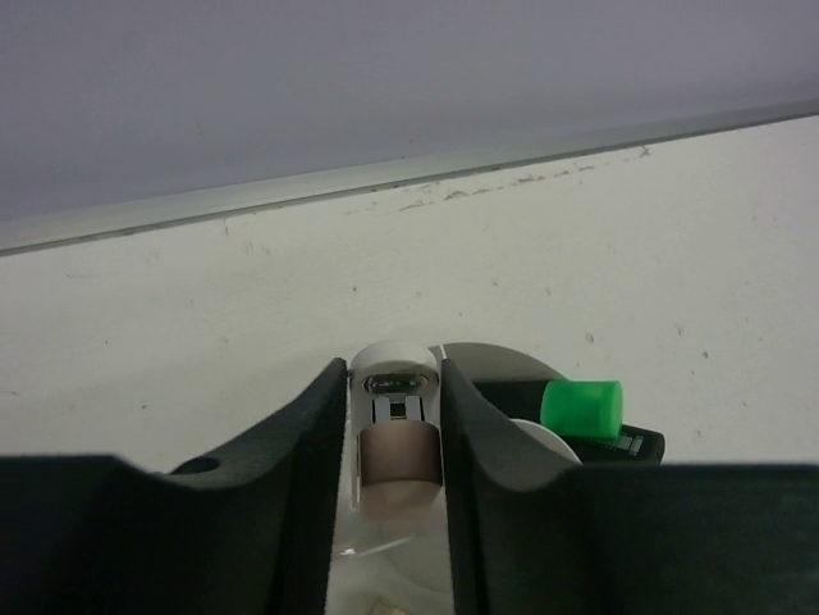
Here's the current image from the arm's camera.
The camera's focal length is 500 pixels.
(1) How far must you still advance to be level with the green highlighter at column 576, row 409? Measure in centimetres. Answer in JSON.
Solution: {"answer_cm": 3.3}
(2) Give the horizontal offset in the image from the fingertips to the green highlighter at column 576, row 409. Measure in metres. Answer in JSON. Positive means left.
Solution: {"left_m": -0.078}
